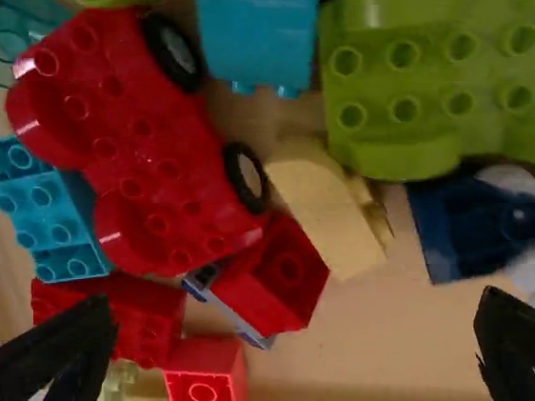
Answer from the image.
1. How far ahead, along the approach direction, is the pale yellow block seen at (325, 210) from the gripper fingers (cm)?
The pale yellow block seen at (325, 210): 3.1cm.
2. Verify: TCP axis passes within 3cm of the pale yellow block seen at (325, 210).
Yes
